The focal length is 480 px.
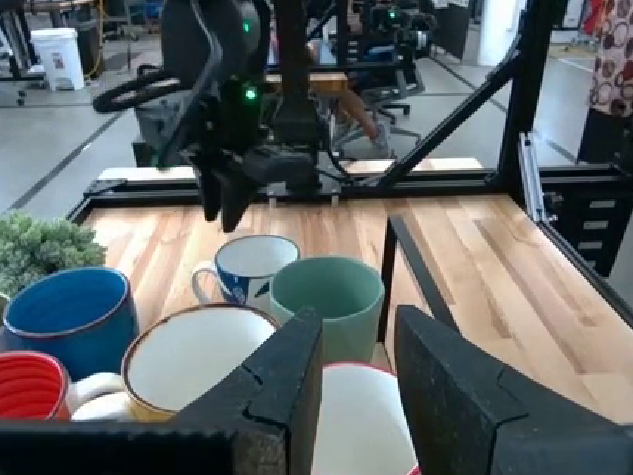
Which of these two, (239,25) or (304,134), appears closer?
(239,25)

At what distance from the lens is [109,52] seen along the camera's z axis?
20.205 feet

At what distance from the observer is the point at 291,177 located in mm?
402

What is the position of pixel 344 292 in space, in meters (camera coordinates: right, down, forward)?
(0.024, 0.047, 0.407)

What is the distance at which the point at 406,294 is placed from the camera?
599 millimetres

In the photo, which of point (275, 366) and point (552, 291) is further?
point (552, 291)

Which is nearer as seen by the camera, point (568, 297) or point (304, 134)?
point (568, 297)

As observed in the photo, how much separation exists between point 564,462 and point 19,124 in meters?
5.185

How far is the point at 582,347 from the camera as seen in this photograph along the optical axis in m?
0.505

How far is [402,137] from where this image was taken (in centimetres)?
328.9

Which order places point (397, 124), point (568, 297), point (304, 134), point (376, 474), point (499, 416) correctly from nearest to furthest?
point (499, 416) < point (376, 474) < point (568, 297) < point (304, 134) < point (397, 124)

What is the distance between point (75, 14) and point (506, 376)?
6898mm

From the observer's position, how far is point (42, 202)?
2882 millimetres

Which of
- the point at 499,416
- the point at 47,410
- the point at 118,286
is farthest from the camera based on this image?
the point at 118,286

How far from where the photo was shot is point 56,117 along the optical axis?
14.794ft

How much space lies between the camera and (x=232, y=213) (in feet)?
1.516

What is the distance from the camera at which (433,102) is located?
4004 millimetres

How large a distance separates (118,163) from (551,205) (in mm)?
3207

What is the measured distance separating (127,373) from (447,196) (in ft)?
2.226

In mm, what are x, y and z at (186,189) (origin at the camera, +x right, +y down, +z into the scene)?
(-238, -88, 879)

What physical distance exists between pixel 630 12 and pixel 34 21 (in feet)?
18.926

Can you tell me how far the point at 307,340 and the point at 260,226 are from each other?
2.245 feet

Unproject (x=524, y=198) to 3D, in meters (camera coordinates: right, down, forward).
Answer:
(0.350, -0.066, 0.799)
